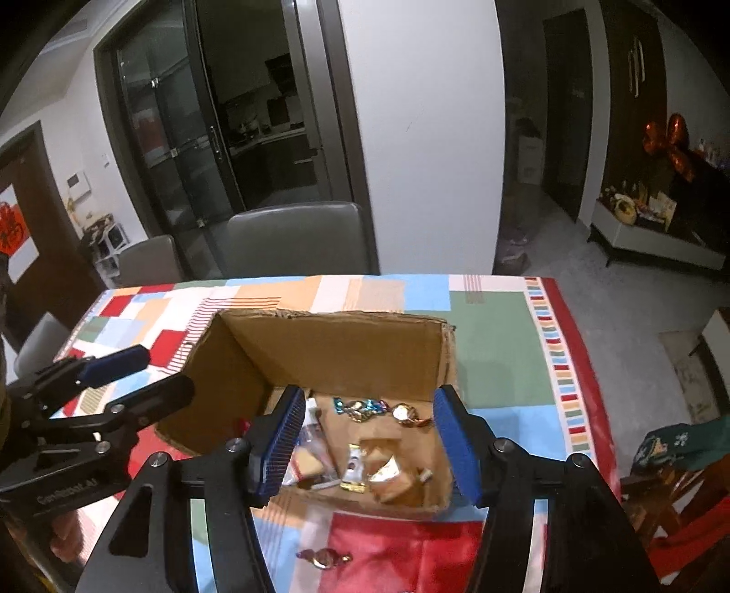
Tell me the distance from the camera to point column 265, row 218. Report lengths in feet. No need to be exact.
Point column 265, row 218 is at a depth of 2 ft.
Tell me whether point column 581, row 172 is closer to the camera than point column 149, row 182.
no
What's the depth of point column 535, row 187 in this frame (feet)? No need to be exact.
The picture puts point column 535, row 187 at a depth of 9 ft.
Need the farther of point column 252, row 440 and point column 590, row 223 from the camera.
In this photo, of point column 252, row 440 and point column 590, row 223, the more distant one is point column 590, row 223.
